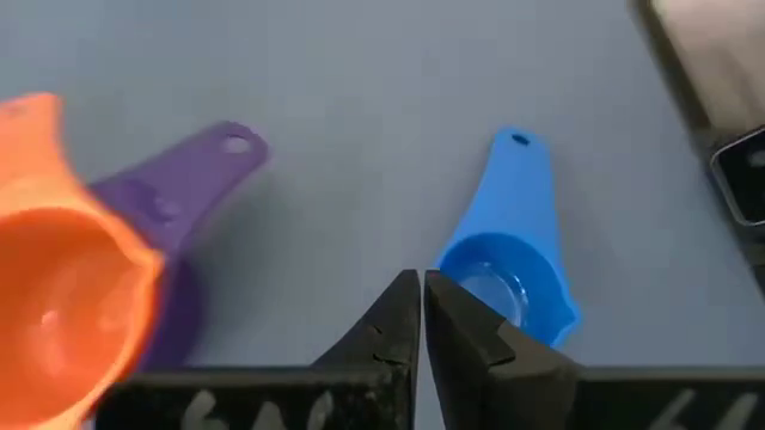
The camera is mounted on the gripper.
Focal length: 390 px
**To push the purple cup at column 182, row 172 off the nearer of the photo's left and right edges, which side of it do I poke, right or left?**
Right.

**If x were measured rightward from the left edge, which of the purple cup at column 182, row 172 and the image centre would have the higher x, the centre or the object?**
The centre.

**If the camera had to face the orange cup at column 80, row 268 squarely, which way would it rotate, right or left?**
Left.

**If you guide a person facing the camera toward the orange cup at column 80, row 268 by clock directions, with 12 straight ahead, is it closer to 3 o'clock or 9 o'clock?**
3 o'clock.

